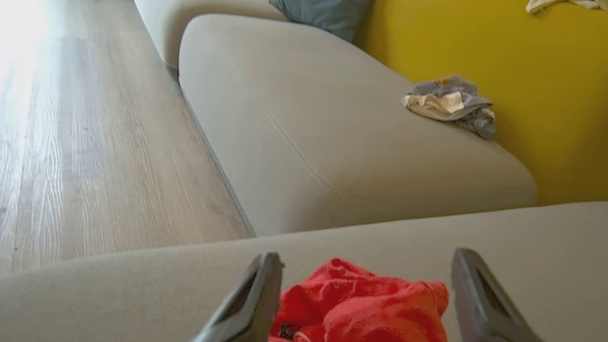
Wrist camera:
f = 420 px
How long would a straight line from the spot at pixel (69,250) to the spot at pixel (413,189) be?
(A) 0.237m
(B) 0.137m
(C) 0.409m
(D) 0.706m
(D)

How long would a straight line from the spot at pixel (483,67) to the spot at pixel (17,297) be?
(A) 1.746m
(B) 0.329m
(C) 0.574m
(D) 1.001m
(D)

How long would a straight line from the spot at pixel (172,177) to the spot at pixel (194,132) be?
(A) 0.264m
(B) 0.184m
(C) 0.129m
(A)

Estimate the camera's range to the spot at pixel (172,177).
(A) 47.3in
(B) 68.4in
(A)

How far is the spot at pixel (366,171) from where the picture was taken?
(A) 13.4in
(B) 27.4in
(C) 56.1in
(B)

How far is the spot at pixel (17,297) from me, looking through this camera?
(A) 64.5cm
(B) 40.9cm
(B)

